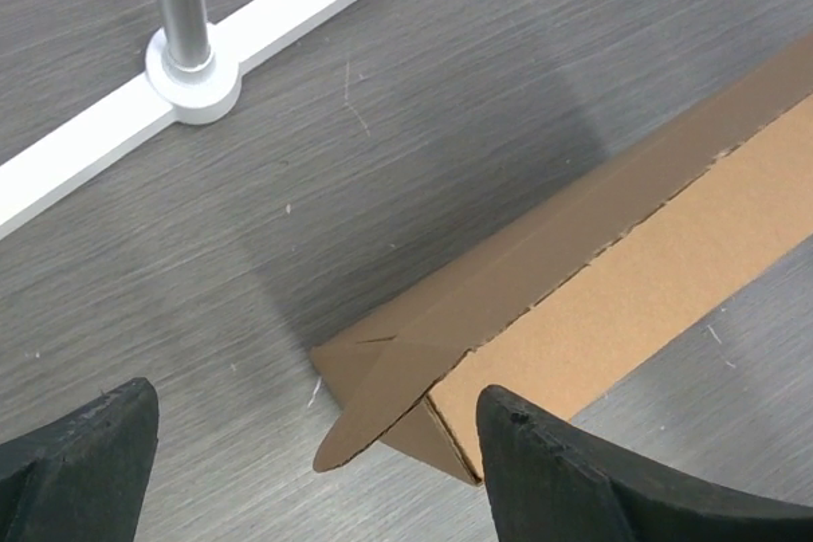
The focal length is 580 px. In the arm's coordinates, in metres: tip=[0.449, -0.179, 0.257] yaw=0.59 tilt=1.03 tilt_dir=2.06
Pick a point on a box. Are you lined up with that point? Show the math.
Box: pixel (753, 171)
Going straight down, the gripper lands at: (260, 403)
Offset right in the picture ≈ 0.195 m
Offset up in the picture ≈ 0.095 m
Picture right, in the arm's axes = (cos(yaw), sin(yaw)) = (cos(0.59), sin(0.59)) = (0.831, 0.556)
Picture up, in the arm's axes = (-sin(yaw), cos(yaw)) = (-0.556, 0.831)
Move = offset right * picture right + offset up * picture up = 0.195 * (0.831, 0.556) + 0.095 * (-0.556, 0.831) = (0.109, 0.187) m
Target = tip + move = (0.449, -0.179) + (0.109, 0.187) = (0.558, 0.008) m
Length of the move = sqrt(0.109^2 + 0.187^2) = 0.216 m
Lined up (within 0.02 m)? 0.216 >= 0.02, so no
